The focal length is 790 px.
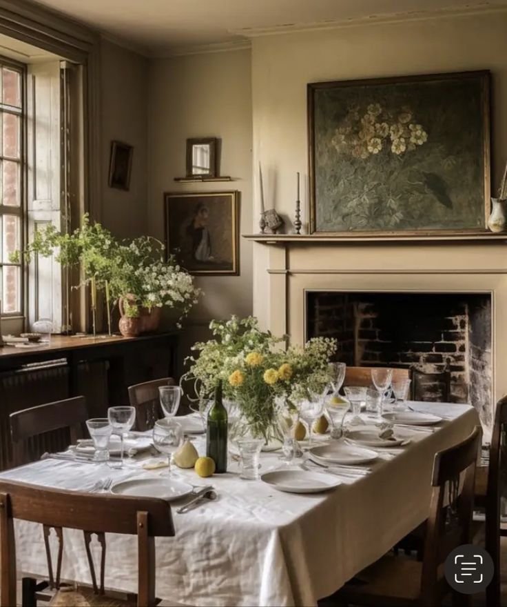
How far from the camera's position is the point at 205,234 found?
5.56m

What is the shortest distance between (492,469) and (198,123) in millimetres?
3574

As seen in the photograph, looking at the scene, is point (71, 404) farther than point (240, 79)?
No

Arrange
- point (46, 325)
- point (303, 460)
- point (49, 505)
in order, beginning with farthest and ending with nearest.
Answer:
point (46, 325), point (303, 460), point (49, 505)

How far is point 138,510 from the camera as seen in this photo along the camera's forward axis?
5.39 ft

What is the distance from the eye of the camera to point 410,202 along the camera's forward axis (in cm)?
479

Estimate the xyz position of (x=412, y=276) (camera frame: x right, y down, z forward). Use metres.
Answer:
(0.98, -0.16, 4.85)

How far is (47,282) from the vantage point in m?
4.96

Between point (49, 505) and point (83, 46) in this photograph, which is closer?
point (49, 505)

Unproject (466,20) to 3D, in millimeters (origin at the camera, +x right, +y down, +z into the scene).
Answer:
(1265, -1683, 4691)

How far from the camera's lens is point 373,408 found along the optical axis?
3.17 m

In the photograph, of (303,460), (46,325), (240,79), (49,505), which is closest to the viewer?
(49,505)

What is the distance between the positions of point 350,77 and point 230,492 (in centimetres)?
349

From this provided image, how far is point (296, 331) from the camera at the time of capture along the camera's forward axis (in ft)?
16.7

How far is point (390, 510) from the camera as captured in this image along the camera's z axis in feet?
7.74

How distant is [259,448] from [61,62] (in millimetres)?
3514

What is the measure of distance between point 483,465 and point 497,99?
2.16 m

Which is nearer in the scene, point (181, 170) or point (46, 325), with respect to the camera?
point (46, 325)

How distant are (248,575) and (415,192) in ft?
11.1

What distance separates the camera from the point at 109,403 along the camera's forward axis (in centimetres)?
477

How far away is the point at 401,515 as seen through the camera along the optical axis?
2.43 m

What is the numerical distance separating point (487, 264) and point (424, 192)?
0.57m

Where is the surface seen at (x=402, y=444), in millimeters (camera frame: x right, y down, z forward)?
(508, 480, 2684)
